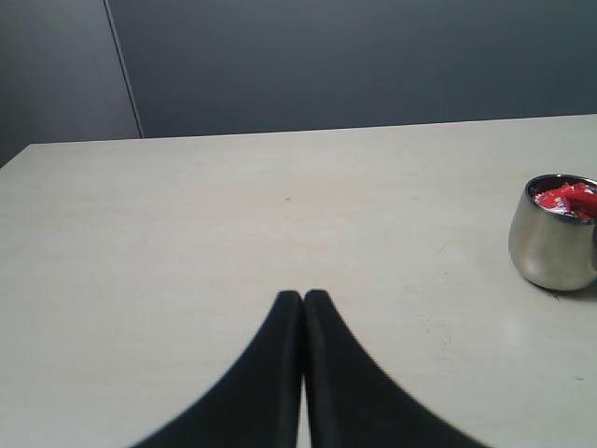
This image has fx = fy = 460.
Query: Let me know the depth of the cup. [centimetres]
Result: 37.1
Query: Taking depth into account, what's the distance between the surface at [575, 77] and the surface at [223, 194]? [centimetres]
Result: 79.1
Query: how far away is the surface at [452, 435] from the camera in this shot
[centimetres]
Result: 5.9
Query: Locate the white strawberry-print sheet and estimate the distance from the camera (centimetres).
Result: No white strawberry-print sheet visible.
